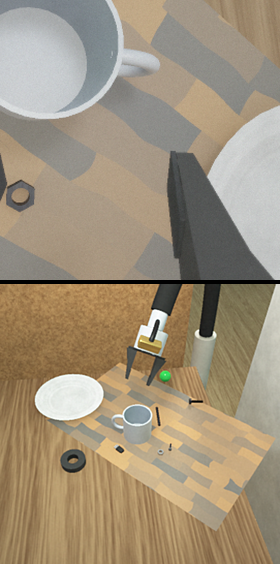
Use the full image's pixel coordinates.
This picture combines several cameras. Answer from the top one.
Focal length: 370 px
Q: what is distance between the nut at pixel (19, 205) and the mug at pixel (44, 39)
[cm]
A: 12.3 centimeters
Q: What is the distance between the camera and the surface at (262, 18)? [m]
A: 0.343 meters
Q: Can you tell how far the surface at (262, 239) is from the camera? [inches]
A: 13.7 inches
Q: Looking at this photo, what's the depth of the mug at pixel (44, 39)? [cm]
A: 26.9 centimeters
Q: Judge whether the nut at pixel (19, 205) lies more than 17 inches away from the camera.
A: nope
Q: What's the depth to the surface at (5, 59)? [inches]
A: 10.2 inches
